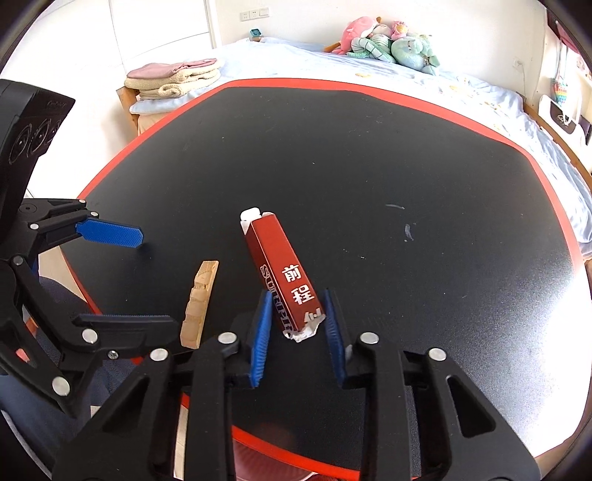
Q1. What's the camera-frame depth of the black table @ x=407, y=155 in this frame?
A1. Roughly 21.2 cm

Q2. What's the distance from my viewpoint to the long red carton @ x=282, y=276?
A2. Roughly 12.2 cm

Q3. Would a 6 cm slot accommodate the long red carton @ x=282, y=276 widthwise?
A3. Yes

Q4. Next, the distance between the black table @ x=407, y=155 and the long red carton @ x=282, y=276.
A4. Roughly 19.0 cm

